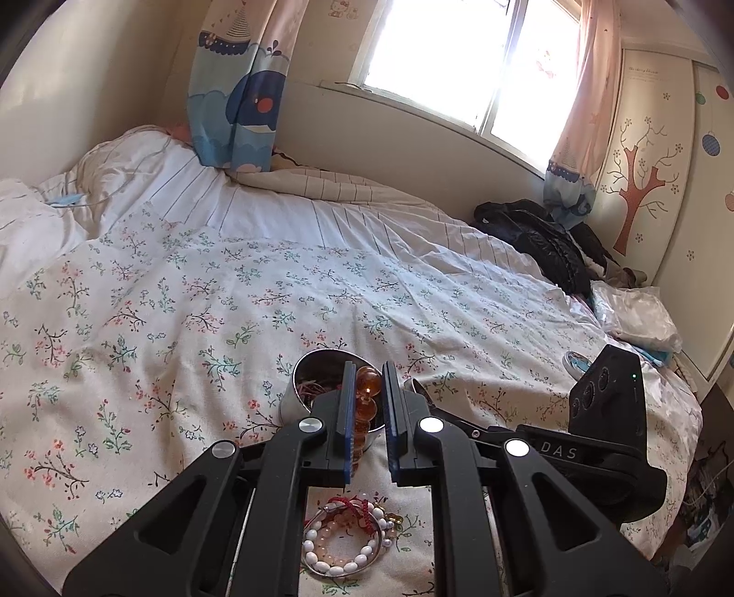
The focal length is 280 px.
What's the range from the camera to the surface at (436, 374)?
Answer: 32.9 cm
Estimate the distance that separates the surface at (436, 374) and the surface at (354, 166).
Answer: 94.3 cm
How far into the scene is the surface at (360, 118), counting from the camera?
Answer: 94.4 cm
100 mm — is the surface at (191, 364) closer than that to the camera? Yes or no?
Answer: no
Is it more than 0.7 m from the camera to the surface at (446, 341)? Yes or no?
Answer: no
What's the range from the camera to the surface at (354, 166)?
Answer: 103.1 cm
